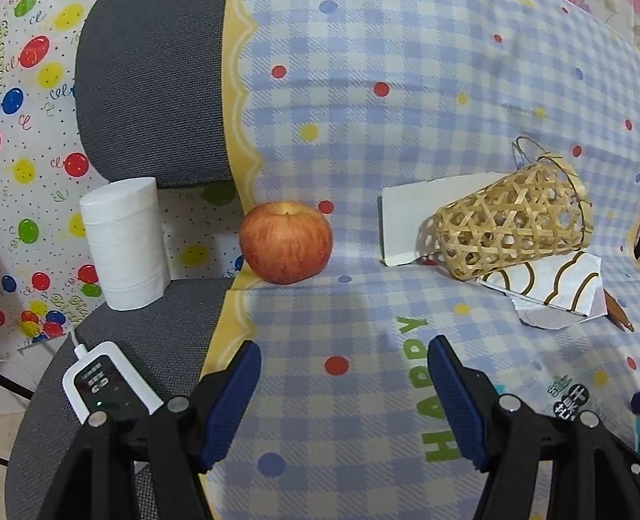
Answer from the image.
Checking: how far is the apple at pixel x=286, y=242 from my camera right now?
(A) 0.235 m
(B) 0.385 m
(A)
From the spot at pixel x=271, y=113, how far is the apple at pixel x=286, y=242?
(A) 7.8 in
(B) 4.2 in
(B)
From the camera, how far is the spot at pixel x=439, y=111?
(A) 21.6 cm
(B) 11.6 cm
(A)
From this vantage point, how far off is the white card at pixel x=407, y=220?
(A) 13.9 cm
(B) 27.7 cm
(B)
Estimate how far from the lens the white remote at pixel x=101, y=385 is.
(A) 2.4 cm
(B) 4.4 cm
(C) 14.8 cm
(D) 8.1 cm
(C)
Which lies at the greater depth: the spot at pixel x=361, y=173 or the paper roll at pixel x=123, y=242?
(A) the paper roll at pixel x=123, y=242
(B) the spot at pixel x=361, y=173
(B)
